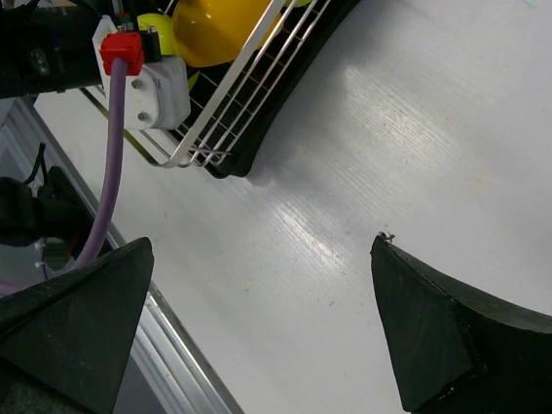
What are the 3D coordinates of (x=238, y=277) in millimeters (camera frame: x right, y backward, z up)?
(-47, -477, -88)

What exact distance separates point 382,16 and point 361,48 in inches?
1.51

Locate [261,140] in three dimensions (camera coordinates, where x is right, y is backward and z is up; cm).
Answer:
(-1.7, -44.9, 7.8)

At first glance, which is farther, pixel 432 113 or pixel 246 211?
pixel 246 211

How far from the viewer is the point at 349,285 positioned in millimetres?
410

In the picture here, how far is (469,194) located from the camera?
360 millimetres

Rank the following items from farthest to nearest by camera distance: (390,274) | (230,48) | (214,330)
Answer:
(214,330), (230,48), (390,274)

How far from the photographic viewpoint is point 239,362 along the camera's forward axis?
470mm

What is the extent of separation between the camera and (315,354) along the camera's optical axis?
0.425 m

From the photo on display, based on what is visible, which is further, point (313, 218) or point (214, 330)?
point (214, 330)

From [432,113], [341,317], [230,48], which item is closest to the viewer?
[230,48]

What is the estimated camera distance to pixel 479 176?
0.356m

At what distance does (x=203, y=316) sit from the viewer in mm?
499

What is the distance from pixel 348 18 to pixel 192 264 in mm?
357

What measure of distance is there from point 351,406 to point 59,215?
0.485 meters

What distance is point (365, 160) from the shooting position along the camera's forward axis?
1.336 feet

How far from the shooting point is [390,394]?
1.264 ft

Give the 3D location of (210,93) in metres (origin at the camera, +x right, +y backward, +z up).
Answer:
(-0.080, -0.464, 0.138)

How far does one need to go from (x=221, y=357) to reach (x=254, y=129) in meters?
0.285

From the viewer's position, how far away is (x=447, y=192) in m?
0.368

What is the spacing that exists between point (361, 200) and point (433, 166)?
79mm

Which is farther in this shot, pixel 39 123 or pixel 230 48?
pixel 39 123

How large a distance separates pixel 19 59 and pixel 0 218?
1.074ft
